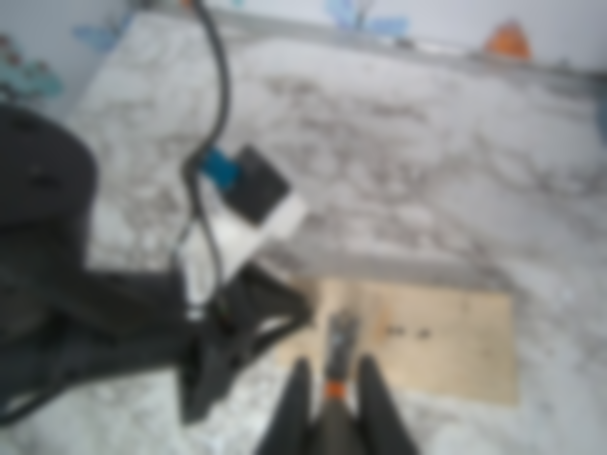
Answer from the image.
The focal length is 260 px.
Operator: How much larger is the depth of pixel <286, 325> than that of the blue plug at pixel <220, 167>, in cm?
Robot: around 7.0cm
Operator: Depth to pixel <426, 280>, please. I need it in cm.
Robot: around 25.3cm
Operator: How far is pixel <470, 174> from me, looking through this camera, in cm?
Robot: around 26.5cm
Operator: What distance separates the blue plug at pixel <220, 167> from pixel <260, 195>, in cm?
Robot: around 2.3cm
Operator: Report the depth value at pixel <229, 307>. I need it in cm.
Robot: around 15.5cm
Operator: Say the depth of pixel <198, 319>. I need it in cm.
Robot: around 14.9cm
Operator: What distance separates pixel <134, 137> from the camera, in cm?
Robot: around 43.1cm
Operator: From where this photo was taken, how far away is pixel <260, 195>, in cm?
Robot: around 13.6cm
